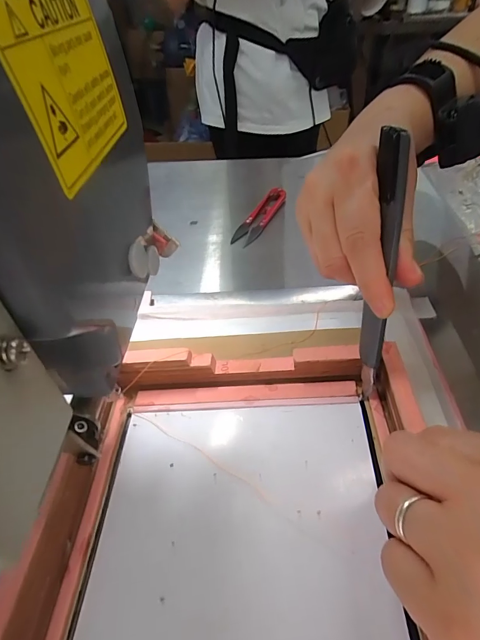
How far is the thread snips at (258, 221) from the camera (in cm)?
41.4
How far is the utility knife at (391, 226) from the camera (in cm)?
20.4
